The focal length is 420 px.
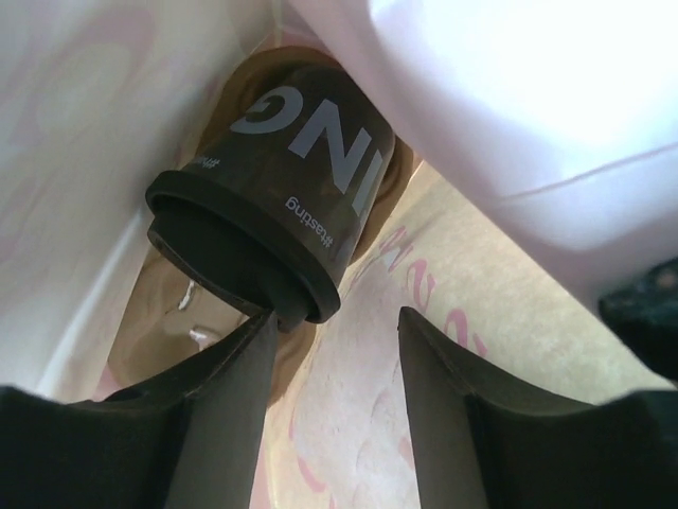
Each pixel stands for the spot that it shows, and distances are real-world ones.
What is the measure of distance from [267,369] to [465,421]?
0.07 metres

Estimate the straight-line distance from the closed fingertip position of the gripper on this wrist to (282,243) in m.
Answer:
0.04

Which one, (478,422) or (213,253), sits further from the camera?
(213,253)

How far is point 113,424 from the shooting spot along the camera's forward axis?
0.150 feet

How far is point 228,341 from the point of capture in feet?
0.35

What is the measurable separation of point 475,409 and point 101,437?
0.05 meters

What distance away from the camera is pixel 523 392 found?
7.4cm

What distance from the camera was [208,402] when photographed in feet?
0.24

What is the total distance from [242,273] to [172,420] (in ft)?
0.25

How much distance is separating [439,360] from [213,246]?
0.258ft

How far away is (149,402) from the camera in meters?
0.07

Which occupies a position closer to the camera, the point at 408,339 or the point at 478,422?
the point at 478,422

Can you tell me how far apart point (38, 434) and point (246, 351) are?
0.06 metres

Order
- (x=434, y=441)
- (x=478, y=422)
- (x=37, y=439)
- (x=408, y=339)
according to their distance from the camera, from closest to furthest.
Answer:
(x=37, y=439)
(x=478, y=422)
(x=434, y=441)
(x=408, y=339)

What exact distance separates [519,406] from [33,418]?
0.200ft

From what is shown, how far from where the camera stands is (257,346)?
0.376 ft

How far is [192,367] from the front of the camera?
3.52 inches

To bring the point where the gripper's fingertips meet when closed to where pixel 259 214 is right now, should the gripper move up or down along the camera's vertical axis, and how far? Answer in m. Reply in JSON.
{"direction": "up", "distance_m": 0.033}

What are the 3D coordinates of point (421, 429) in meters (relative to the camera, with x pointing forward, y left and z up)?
(0.106, -0.021, -0.044)

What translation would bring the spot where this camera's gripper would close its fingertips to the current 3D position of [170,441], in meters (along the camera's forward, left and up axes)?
(-0.092, 0.022, -0.006)

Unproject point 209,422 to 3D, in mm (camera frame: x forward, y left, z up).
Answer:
(74, 23, -29)

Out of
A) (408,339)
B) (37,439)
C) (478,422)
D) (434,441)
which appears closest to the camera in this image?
(37,439)

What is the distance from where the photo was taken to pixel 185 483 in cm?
6.7

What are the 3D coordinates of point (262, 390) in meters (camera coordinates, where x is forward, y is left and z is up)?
(0.120, 0.022, -0.038)

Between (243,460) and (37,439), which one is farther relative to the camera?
(243,460)

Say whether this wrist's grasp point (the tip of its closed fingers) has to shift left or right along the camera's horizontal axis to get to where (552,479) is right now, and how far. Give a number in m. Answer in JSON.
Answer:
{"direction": "right", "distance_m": 0.026}

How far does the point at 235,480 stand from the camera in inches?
3.61
